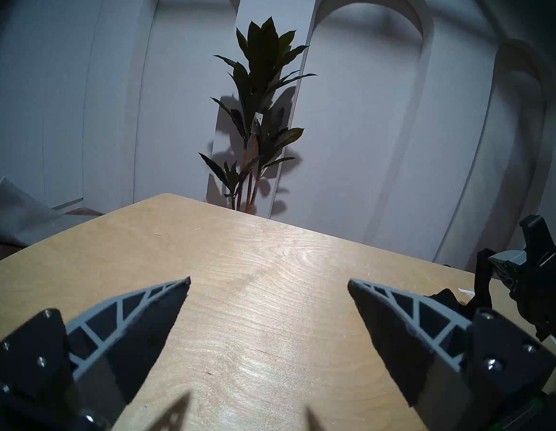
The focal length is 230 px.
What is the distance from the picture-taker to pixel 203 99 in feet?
5.603

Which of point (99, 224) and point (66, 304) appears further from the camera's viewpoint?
point (99, 224)

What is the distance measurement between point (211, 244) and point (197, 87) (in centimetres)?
175.2

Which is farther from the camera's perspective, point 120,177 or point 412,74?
point 120,177

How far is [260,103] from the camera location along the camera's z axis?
1.312 m

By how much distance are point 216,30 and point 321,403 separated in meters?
2.113

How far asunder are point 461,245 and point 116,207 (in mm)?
2997

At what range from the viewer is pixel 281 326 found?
0.774 ft

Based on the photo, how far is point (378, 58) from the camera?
149.7 cm

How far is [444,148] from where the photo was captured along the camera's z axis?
1.445m

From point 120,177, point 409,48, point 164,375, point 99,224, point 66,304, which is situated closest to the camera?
point 164,375

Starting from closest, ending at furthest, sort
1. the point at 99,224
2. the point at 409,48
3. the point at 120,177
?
the point at 99,224
the point at 409,48
the point at 120,177

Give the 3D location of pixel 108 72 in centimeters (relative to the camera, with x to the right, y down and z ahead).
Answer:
(-131.4, -111.6, 153.4)

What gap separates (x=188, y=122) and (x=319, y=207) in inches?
49.14

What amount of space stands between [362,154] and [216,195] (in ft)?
3.737

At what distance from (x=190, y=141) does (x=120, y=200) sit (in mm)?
835

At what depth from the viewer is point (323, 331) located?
24.1 centimetres

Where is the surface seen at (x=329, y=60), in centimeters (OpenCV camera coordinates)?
(36.5, -109.7, 155.2)

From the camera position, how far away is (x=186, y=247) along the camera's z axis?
339 mm

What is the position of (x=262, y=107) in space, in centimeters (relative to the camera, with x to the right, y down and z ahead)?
(-9.9, -71.4, 150.5)

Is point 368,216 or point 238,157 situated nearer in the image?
point 238,157

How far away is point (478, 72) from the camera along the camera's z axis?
4.113ft

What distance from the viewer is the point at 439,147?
1447 millimetres
